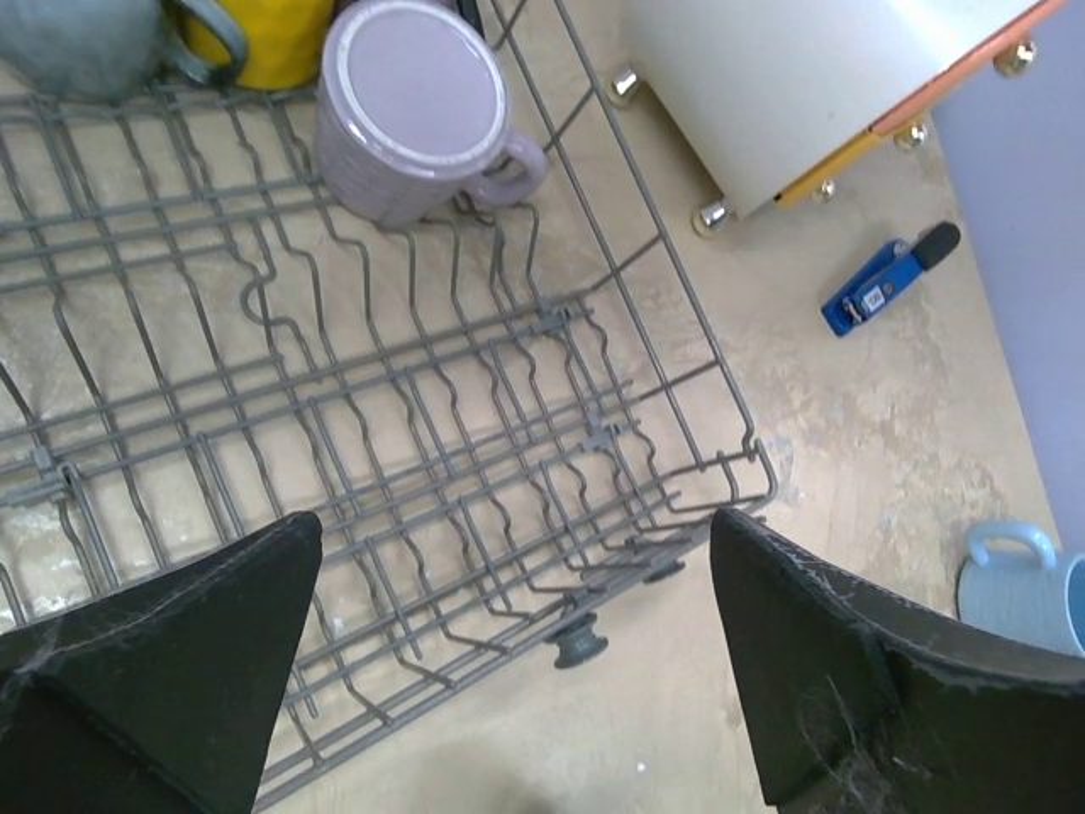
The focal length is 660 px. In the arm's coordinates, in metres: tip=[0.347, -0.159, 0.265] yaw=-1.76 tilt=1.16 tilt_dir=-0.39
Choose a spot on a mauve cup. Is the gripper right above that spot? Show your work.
Mauve cup: at (416, 111)
Where the gripper would land: (347, 574)
Error right in the picture ≈ 0.001 m
Error up in the picture ≈ 0.230 m
Picture right, in the arm's axes = (cos(yaw), sin(yaw)) = (cos(-1.76), sin(-1.76)) = (-0.188, -0.982)
Picture up, in the arm's axes = (-sin(yaw), cos(yaw)) = (0.982, -0.188)
Move = error right × picture right + error up × picture up = 0.001 × (-0.188, -0.982) + 0.230 × (0.982, -0.188) = (0.226, -0.044) m
Goal = tip + move = (0.347, -0.159) + (0.226, -0.044) = (0.573, -0.203) m
Length of the move = √(0.226² + (-0.044)²) = 0.230 m
Lined up (within 0.02 m)? 0.230 ≥ 0.02, so no
